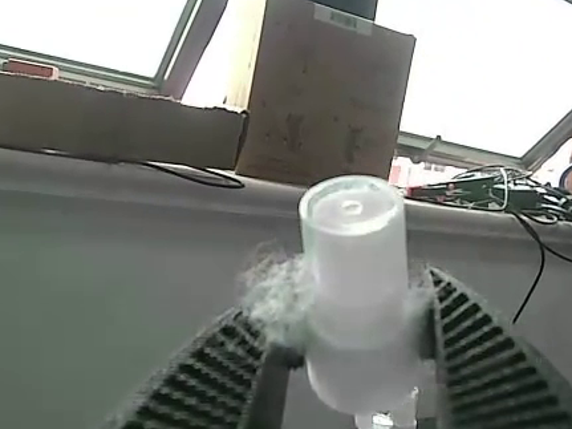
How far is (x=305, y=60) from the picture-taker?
1.846ft

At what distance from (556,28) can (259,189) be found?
1.050m

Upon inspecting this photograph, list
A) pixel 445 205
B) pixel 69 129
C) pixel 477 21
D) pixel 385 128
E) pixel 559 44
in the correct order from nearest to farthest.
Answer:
pixel 69 129 → pixel 385 128 → pixel 445 205 → pixel 477 21 → pixel 559 44

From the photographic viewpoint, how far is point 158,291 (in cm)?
53.3

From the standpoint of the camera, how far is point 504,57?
48.99 inches

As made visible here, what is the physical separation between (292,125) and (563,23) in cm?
100.8

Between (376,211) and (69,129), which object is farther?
(69,129)

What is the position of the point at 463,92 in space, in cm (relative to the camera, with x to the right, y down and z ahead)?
(37.2, -25.6, 122.1)

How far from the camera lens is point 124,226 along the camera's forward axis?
0.508 m

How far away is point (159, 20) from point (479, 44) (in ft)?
2.146

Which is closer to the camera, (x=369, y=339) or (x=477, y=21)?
(x=369, y=339)

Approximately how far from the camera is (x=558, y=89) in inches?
52.61

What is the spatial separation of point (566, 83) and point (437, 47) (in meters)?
0.397

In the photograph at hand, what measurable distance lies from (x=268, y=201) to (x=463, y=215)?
254 mm

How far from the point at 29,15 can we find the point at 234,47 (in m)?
0.423

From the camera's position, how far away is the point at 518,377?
0.093 metres

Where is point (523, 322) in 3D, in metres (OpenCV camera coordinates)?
(0.315, 0.143, 0.776)

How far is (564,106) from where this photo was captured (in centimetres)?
136.1

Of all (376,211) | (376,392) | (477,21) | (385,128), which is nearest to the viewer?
(376,211)

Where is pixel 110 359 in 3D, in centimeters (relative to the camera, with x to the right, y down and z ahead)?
(-14.6, 12.1, 52.2)

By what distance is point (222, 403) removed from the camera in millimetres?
93

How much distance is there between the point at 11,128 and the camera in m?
0.453

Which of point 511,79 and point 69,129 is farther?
point 511,79
